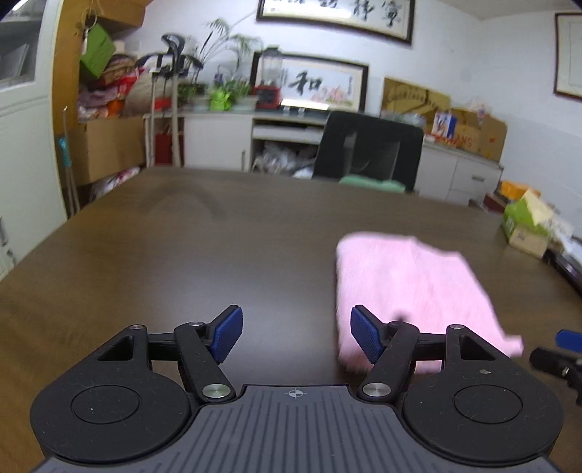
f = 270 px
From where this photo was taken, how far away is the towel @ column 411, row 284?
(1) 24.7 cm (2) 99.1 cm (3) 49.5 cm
1
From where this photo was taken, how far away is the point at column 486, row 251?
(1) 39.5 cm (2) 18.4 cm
1
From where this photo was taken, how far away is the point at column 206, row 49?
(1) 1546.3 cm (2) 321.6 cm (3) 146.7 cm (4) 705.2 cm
3
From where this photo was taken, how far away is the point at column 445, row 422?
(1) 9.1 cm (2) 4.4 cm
2
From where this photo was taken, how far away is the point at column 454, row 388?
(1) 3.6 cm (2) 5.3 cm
2
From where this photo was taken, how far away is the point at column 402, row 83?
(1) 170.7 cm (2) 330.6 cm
1
